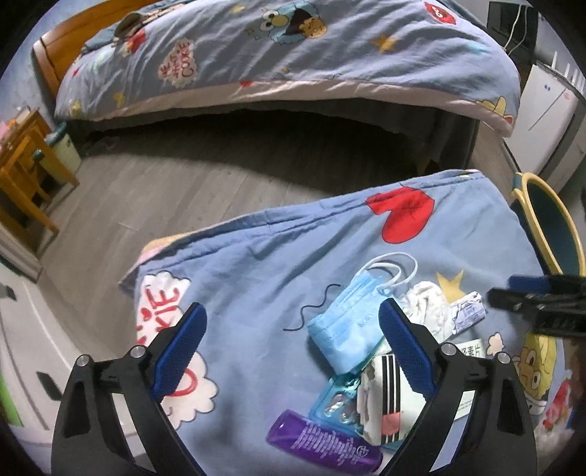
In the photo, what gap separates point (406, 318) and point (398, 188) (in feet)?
0.615

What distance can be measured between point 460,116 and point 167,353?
1.874 ft

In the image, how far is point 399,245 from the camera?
8.24 inches

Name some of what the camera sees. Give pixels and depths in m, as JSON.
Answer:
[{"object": "blue face mask", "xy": [344, 326], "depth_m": 0.144}]

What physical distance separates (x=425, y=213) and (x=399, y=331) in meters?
0.187

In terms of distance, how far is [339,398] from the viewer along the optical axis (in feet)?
0.463

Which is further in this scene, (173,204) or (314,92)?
(173,204)

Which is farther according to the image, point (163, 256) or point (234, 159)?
point (234, 159)

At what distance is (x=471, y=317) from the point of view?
0.163 meters

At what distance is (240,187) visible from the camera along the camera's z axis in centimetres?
56.9

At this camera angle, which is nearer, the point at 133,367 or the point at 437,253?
the point at 133,367

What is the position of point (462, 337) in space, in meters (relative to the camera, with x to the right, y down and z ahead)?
(0.167, 0.094, 0.161)

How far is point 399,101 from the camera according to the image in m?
0.324

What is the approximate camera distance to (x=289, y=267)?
0.646ft

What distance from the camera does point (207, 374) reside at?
0.153 meters

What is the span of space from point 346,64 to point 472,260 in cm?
40.5

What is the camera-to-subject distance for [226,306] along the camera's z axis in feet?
0.594

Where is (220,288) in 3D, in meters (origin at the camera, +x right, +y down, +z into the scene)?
(-0.063, 0.040, 0.184)
